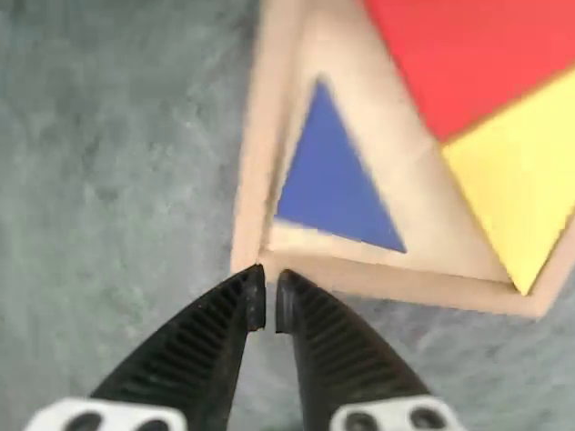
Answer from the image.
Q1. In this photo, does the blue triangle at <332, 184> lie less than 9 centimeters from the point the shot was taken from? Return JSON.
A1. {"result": false}

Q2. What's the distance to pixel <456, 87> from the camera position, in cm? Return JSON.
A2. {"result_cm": 12.1}

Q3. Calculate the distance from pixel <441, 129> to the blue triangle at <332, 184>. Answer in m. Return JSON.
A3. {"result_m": 0.040}

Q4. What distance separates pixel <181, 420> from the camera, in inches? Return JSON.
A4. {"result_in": 2.9}

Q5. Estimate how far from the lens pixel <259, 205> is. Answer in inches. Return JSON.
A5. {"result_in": 5.7}

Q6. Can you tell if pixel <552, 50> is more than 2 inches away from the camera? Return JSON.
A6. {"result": true}

